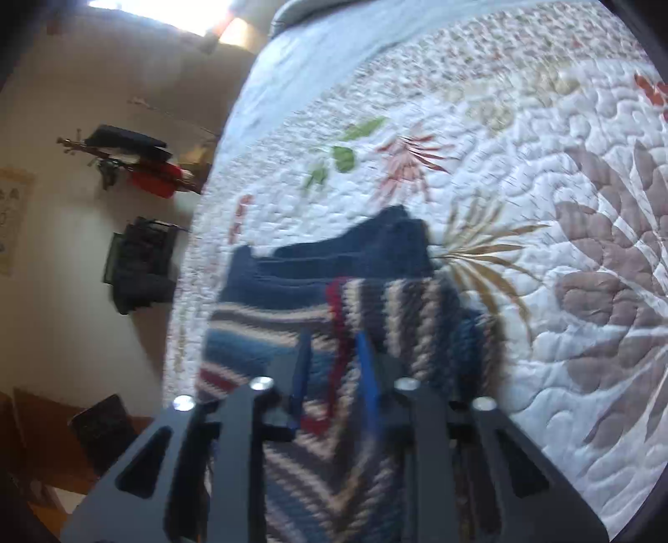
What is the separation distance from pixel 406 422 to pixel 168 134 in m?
2.782

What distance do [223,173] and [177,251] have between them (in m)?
1.265

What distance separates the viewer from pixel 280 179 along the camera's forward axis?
1.328 feet

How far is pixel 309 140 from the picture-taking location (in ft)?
1.257

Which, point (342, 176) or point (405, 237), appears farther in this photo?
point (342, 176)

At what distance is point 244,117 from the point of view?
0.720 m

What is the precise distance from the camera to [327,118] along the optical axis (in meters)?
0.372

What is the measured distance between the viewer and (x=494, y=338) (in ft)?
0.424

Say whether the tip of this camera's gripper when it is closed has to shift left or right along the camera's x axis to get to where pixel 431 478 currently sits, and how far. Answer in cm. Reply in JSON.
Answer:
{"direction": "right", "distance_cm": 2.0}

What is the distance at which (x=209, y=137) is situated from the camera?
84.45 inches

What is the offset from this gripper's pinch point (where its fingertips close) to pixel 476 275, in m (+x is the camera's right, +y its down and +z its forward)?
(0.092, -0.036, 0.022)

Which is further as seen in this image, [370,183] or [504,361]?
[370,183]

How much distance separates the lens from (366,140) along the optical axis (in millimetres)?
281

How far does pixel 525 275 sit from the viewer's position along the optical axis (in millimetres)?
127

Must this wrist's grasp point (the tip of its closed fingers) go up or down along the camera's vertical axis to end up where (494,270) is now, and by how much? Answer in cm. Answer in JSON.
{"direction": "up", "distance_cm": 3.9}

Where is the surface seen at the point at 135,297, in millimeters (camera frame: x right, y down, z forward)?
(-1337, 155, 1316)

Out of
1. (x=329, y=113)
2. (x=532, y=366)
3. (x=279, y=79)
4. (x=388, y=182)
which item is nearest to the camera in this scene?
(x=532, y=366)

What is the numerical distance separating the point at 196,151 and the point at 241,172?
2101 millimetres

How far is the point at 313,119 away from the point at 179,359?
66.1 centimetres

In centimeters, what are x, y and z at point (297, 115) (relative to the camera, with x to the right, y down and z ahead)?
(-8.1, -33.4, 46.0)

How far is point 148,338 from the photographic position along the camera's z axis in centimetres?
161.9

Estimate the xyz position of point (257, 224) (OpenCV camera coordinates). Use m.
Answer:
(-0.130, -0.082, 0.407)

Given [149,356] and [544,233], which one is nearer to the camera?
[544,233]

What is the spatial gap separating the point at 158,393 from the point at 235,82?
107.93 inches

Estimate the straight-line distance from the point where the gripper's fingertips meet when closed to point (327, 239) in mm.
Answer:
168

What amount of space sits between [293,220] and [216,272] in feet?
0.806

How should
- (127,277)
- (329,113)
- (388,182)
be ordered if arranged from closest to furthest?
(388,182) < (329,113) < (127,277)
